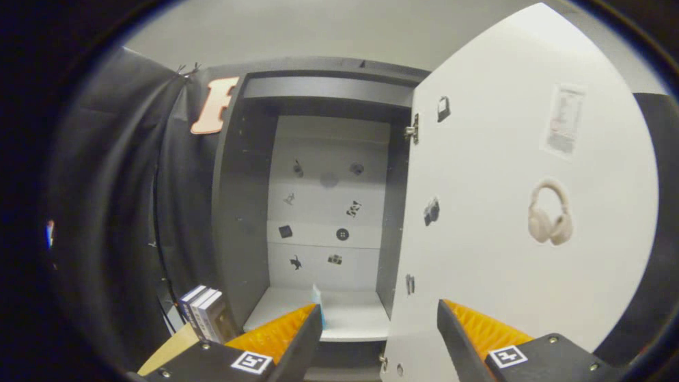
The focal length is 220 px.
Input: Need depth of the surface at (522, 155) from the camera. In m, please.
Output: 0.140 m.
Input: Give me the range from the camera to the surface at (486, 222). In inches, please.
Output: 7.2 in.
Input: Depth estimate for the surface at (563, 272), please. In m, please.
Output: 0.082 m.
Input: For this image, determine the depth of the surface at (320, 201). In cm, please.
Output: 67.0 cm.
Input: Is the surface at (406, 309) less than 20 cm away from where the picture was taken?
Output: Nope.
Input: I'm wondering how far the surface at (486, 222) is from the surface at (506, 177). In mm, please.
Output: 56 mm.
